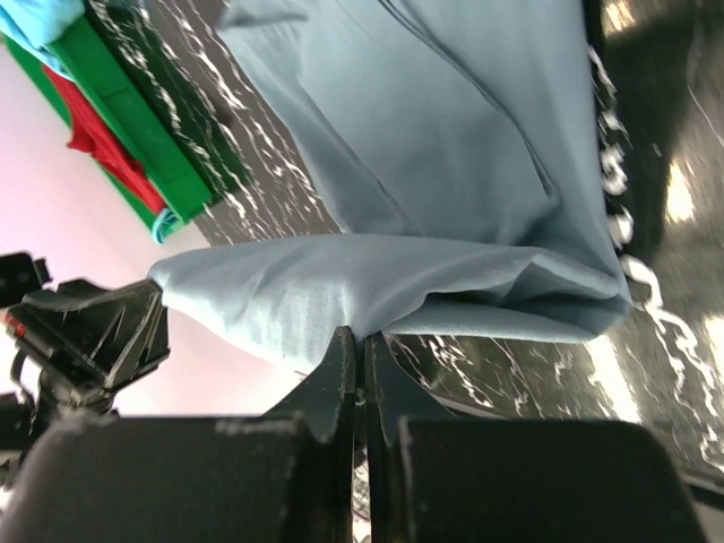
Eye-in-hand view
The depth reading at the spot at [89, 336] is 33.5 cm.
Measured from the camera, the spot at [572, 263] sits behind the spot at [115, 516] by 19.1 cm.
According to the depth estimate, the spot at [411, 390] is 8.9 cm from the camera.
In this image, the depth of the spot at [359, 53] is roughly 27.5 cm.
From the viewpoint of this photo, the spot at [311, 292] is 18.0 cm away.
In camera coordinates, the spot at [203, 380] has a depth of 86.5 cm.
